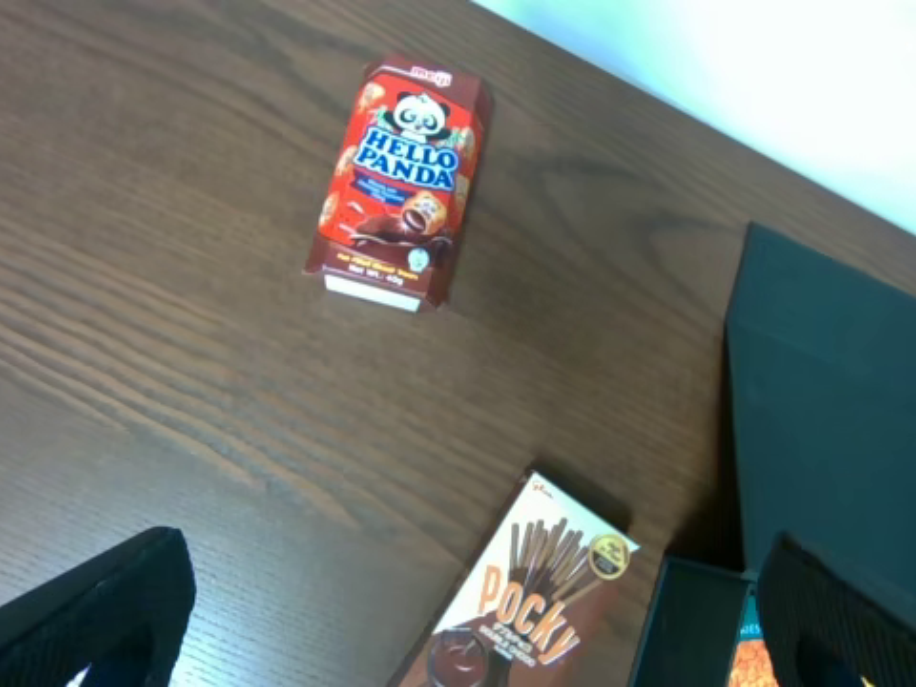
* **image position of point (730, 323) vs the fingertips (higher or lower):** higher
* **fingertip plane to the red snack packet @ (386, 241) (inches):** 10.3
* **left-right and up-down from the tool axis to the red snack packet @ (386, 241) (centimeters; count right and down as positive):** [-4.6, 2.8]
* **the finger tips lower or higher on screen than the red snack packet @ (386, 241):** lower
